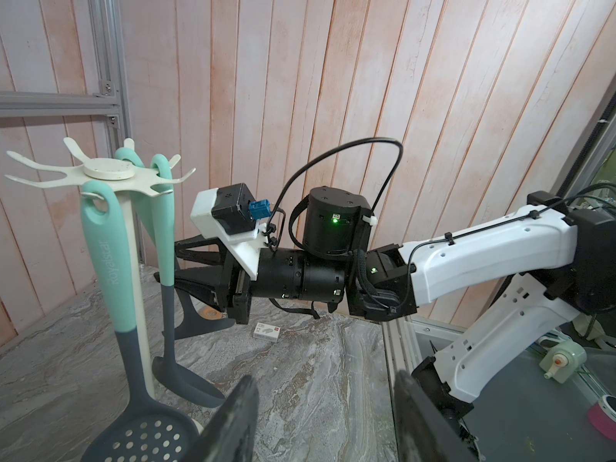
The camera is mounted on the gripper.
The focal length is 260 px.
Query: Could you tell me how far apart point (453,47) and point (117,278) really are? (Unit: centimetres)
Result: ~64.3 centimetres.
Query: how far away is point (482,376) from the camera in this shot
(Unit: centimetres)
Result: ~36.1 centimetres.
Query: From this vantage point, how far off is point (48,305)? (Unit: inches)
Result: ~22.7 inches.
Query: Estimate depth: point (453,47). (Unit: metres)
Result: ~0.500 metres.
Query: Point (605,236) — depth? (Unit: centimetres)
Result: ~24.5 centimetres.
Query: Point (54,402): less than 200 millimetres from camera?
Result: No.
